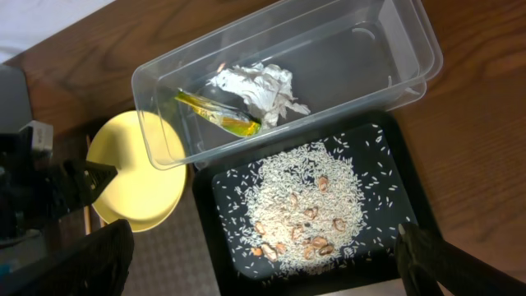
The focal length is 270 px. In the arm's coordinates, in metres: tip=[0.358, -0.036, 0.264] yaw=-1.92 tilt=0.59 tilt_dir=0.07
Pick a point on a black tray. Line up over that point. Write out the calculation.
Black tray: pixel (357, 130)
Going straight down, the gripper lands at: (314, 193)
Error right in the picture ≈ 0.056 m
Error up in the picture ≈ 0.082 m
Picture right, in the arm's axes = (cos(yaw), sin(yaw)) = (cos(-1.92), sin(-1.92)) = (-0.342, -0.940)
Picture up, in the arm's axes = (-sin(yaw), cos(yaw)) = (0.940, -0.342)
Move = error right · picture right + error up · picture up = 0.056 · (-0.342, -0.940) + 0.082 · (0.940, -0.342) = (0.058, -0.081) m
New position = tip + move = (0.358, -0.036) + (0.058, -0.081) = (0.416, -0.117) m
Length of the move = √(0.058² + (-0.081)²) = 0.100 m
Lined up to begin with (within 0.02 m)? 0.100 ≥ 0.02, so no
